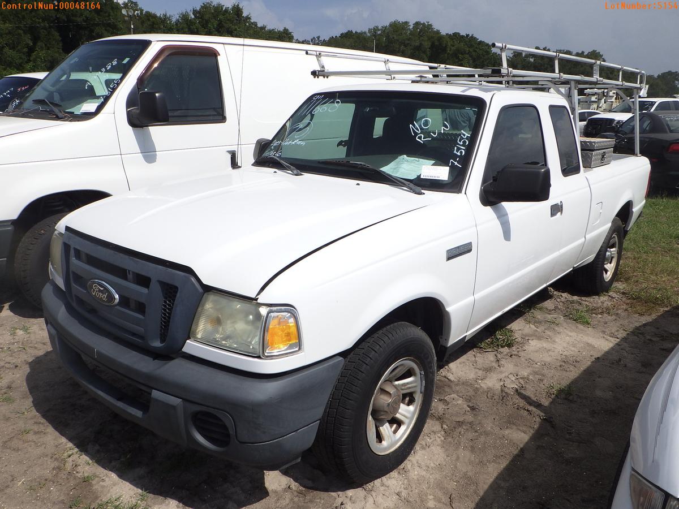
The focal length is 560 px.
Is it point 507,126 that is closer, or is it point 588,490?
point 588,490

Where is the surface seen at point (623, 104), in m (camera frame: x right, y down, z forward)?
(9.99, -5.29, 19.89)

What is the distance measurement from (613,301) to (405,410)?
331cm

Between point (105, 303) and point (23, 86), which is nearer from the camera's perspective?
point (105, 303)

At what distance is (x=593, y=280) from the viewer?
5.20 metres

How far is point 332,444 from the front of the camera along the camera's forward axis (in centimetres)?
242

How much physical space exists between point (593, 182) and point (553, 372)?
151 cm

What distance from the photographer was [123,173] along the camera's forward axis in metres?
4.58

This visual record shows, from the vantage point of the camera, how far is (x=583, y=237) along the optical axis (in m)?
4.38

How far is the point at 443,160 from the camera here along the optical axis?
323 centimetres

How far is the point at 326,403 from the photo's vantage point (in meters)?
2.34

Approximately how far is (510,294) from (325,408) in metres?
1.73

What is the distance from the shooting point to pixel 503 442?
10.3 feet

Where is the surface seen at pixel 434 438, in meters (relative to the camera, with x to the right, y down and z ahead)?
(0.53, 1.02, 3.15)

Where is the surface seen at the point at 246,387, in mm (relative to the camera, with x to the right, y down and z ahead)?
(-347, 495, 2107)

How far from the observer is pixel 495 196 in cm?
312

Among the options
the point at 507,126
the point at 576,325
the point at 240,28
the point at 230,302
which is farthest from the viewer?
the point at 240,28

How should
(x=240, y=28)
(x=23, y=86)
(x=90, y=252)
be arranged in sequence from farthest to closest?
(x=240, y=28)
(x=23, y=86)
(x=90, y=252)

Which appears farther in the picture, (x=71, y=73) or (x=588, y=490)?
(x=71, y=73)

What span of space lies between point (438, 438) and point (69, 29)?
45.0 metres

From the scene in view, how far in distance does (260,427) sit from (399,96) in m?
2.32

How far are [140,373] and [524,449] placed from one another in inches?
81.8

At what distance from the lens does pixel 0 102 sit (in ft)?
29.2
